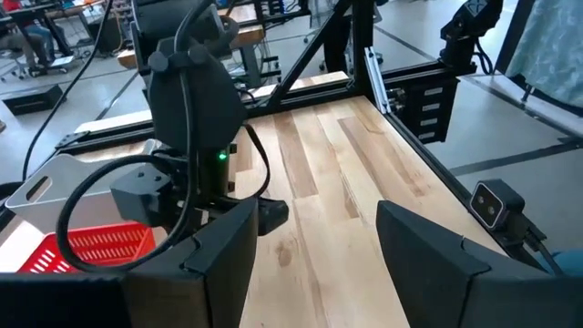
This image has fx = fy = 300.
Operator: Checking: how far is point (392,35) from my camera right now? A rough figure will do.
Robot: Depth: 347 cm.
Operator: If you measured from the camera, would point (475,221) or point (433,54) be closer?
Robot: Point (475,221) is nearer the lens.
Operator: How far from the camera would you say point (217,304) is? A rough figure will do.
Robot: Roughly 6 cm from the viewpoint.
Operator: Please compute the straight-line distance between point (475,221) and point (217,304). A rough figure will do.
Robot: Somewhere around 41 cm.
